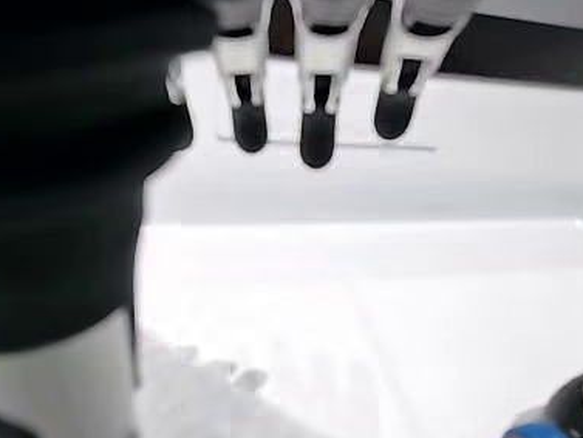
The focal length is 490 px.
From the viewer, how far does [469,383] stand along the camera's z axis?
0.28m

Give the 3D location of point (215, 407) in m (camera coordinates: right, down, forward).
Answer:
(-0.037, 0.092, 0.230)

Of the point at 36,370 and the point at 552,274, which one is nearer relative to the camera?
the point at 36,370

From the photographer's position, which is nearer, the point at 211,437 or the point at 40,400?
the point at 40,400

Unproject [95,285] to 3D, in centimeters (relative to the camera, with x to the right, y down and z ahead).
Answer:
(-2.6, 0.9, 6.4)

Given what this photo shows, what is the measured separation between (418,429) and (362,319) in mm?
78

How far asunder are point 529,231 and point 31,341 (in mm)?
441

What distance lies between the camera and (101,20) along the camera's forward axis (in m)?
0.05

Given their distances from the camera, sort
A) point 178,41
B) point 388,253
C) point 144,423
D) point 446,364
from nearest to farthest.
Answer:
point 178,41
point 144,423
point 446,364
point 388,253

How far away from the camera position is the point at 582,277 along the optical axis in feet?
1.27

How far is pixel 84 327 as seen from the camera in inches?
2.61

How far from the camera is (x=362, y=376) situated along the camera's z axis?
0.27 metres

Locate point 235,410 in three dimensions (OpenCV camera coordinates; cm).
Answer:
(-2.7, 9.4, 23.1)

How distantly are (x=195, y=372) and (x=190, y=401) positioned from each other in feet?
0.06

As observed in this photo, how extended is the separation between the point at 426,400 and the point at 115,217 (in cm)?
24.1

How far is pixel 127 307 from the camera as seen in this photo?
7.4cm

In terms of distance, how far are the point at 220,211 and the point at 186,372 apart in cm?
14.8

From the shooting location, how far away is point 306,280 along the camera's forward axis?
12.96 inches

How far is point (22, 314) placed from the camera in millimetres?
59

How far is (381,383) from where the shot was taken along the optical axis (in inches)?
10.41

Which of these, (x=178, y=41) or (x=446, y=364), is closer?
(x=178, y=41)

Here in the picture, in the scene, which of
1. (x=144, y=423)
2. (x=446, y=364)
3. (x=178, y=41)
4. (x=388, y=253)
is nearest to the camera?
(x=178, y=41)

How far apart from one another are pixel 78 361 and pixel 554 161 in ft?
1.47
